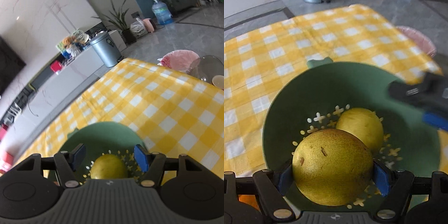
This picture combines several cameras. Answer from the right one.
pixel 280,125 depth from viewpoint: 188 mm.
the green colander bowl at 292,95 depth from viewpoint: 199 mm.
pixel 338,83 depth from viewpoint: 233 mm.
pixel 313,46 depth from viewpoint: 347 mm.
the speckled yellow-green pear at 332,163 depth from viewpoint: 105 mm.
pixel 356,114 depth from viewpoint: 215 mm.
